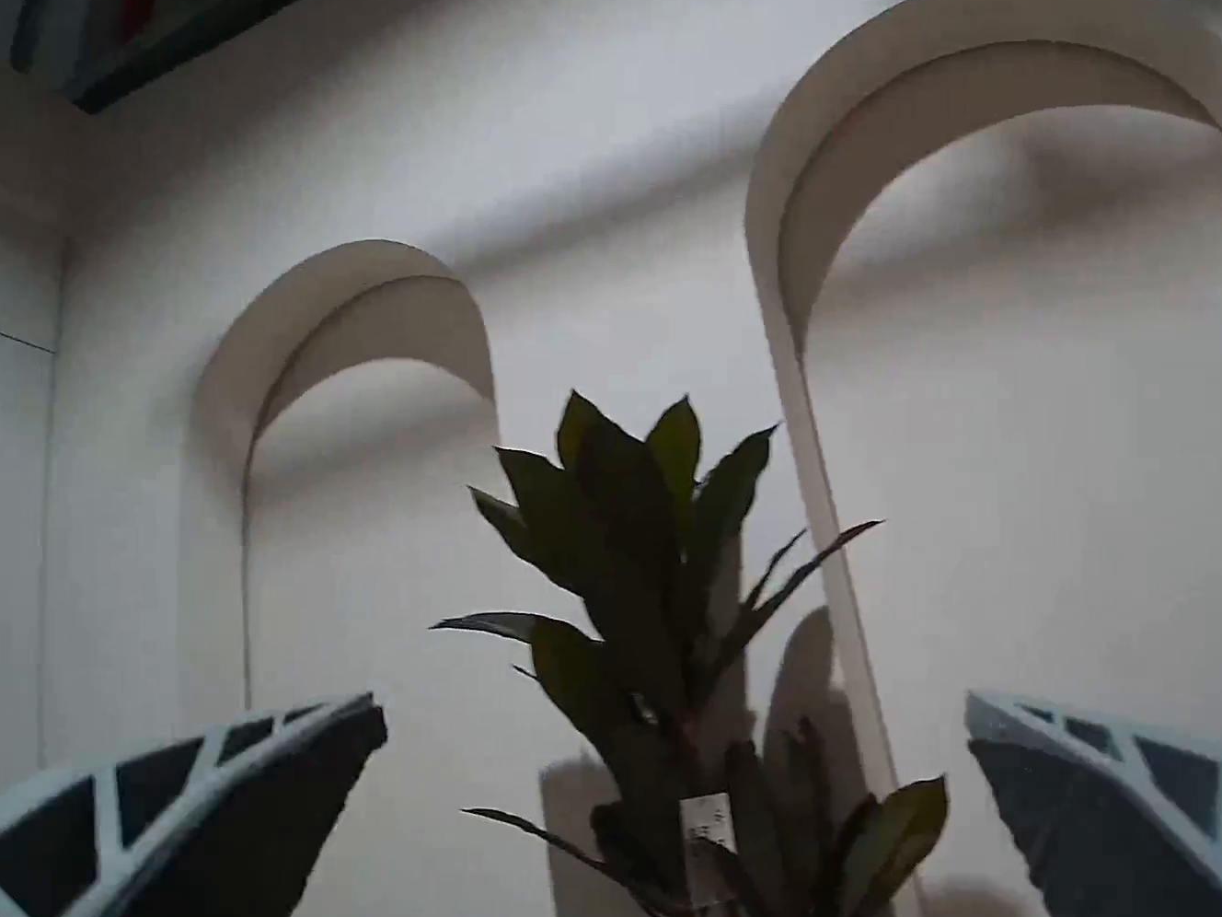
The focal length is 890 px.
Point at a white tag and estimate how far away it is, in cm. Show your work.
Position in the image: (700, 816)
Endpoints: (703, 795), (715, 903)
Apparent span = √((715 - 703)² + (903 - 795)²) = 109 px
Physical span ≈ 12.6 cm
Depth = focal length · physical span / apparent span = 890 · 12.6 / 109 = 102.9 cm
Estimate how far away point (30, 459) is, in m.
1.903
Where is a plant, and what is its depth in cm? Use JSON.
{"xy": [618, 524], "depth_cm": 105.4}
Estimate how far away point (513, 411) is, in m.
1.531
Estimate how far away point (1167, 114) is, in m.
1.416
